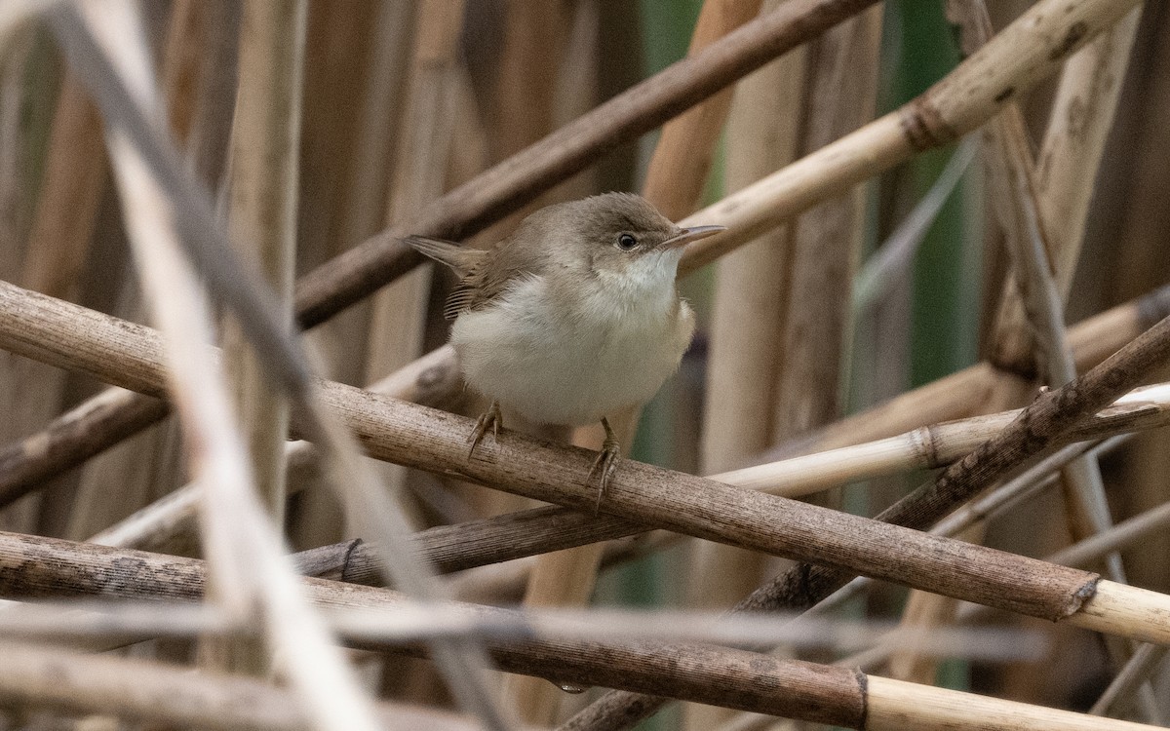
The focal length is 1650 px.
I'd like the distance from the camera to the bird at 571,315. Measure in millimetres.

About 331 millimetres

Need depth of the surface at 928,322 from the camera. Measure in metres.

About 0.382 metres

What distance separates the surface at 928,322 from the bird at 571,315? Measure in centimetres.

About 9.7 centimetres

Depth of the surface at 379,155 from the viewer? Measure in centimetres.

About 41.9 centimetres

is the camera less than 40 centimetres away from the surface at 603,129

Yes

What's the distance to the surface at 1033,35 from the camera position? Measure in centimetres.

About 30.1 centimetres

